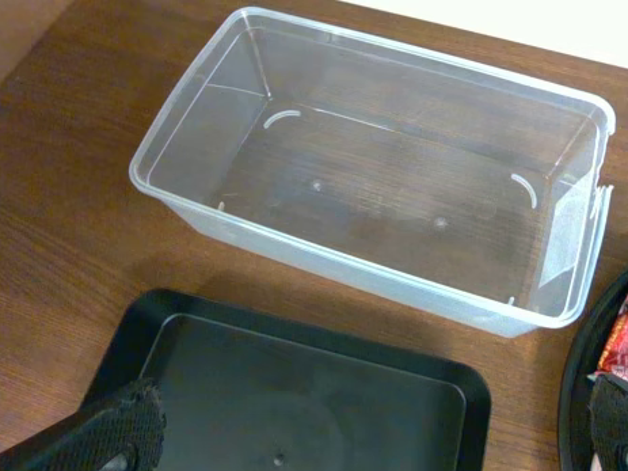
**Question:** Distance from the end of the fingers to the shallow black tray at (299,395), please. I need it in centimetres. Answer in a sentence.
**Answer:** Distance from the claw tips to the shallow black tray at (299,395) is estimated at 25.9 centimetres.

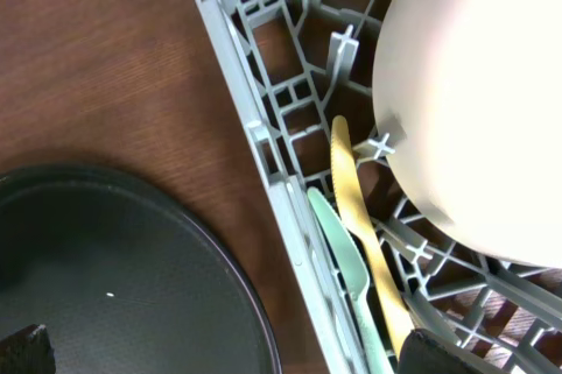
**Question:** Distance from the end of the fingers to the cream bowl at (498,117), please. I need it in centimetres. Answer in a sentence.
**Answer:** Distance from the claw tips to the cream bowl at (498,117) is estimated at 15.0 centimetres.

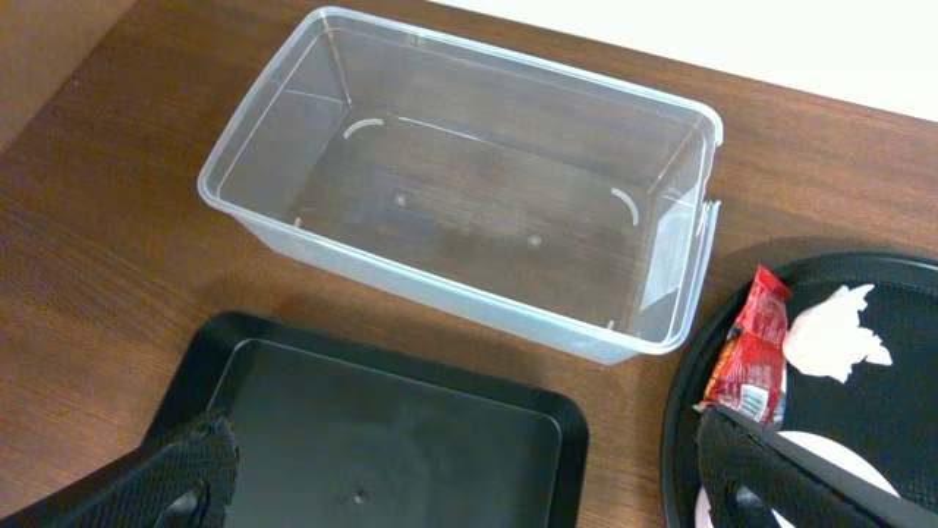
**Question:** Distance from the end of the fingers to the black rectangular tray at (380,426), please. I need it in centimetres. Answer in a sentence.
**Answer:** Distance from the claw tips to the black rectangular tray at (380,426) is estimated at 25.8 centimetres.

